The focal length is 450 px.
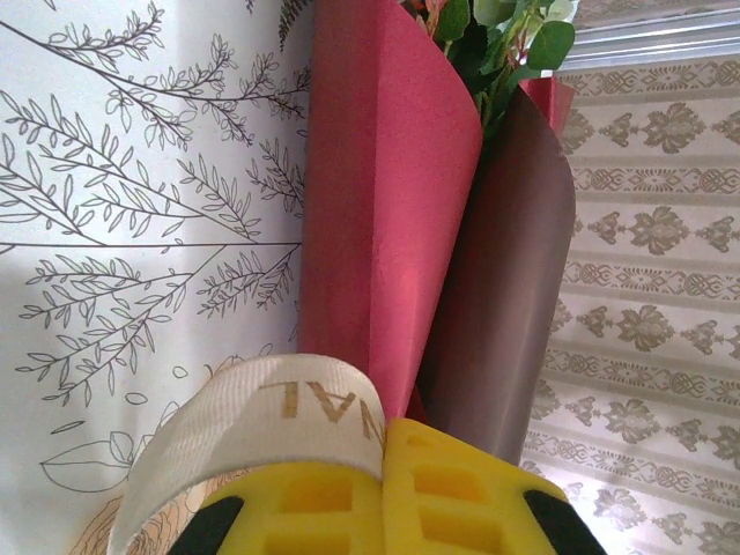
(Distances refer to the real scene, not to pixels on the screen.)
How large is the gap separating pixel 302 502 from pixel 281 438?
0.011 m

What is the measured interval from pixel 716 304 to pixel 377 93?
67.4cm

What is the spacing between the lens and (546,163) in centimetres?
16.2

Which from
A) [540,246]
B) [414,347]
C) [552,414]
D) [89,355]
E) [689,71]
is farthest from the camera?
[552,414]

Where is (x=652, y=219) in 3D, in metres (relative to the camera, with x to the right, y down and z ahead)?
(0.397, -0.084, 0.636)

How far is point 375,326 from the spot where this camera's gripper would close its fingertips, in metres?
0.047

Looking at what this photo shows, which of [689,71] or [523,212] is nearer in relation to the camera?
[523,212]

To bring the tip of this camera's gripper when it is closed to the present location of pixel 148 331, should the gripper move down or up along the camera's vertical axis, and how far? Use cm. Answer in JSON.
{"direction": "up", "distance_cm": 1.8}

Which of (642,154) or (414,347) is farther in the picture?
(642,154)

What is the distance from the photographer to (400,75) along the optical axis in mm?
123

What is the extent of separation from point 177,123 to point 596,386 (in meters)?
0.713

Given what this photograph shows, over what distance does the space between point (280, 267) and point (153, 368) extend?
0.206ft

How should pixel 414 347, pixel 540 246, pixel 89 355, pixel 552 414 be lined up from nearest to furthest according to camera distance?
1. pixel 89 355
2. pixel 414 347
3. pixel 540 246
4. pixel 552 414

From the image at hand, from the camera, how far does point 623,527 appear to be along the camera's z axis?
2.220 ft

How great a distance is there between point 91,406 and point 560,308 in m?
0.690

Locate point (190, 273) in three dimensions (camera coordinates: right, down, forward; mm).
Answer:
(-59, -2, 145)

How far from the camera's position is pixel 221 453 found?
7.2cm

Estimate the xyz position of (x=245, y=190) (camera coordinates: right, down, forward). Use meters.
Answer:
(-0.046, -0.031, 0.161)

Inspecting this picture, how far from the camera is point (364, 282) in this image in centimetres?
13.4

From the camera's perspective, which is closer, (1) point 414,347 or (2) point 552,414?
(1) point 414,347

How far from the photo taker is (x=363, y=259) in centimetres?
13.3

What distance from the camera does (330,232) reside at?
142 mm

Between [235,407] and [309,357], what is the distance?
0.051 feet

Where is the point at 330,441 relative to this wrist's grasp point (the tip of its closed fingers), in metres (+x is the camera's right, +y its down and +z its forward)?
(-0.009, -0.008, -0.022)

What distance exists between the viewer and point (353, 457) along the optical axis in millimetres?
72

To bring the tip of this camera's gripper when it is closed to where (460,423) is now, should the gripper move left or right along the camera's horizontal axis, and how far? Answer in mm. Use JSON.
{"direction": "right", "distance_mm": 31}

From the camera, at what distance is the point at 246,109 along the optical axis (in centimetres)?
15.7
